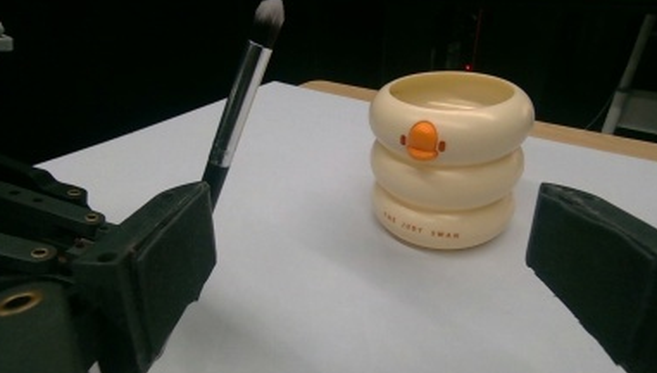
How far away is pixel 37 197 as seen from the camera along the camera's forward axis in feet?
0.527

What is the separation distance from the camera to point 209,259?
0.317ft

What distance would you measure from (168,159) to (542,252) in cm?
39.5

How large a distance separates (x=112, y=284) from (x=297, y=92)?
0.539m

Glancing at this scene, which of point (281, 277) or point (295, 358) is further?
point (281, 277)

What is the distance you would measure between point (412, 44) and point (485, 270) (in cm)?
142.8

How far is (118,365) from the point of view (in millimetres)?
70

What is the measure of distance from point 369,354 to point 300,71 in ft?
5.085

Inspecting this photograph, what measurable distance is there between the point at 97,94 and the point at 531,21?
152.4cm

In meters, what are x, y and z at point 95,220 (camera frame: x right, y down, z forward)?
(-0.098, 0.014, 0.161)

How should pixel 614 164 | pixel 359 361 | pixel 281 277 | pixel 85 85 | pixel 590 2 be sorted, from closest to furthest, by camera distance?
pixel 359 361, pixel 281 277, pixel 614 164, pixel 590 2, pixel 85 85

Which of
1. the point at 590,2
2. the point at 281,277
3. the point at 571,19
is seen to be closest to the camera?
the point at 281,277

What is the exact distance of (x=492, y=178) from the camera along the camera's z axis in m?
0.220

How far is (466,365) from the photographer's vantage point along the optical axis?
0.182 m

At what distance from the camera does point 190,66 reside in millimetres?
1262

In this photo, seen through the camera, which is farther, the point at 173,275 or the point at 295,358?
the point at 295,358

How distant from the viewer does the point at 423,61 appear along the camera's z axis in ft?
5.155

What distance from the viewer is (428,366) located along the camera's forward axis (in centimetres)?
18.3

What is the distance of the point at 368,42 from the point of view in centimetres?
142.6

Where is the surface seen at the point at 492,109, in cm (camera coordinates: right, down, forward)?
(9.1, -4.3, 20.5)

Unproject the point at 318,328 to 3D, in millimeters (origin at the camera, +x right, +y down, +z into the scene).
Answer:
(-6, 80, 209)

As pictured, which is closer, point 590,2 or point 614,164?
point 614,164

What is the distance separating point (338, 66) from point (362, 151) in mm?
1234
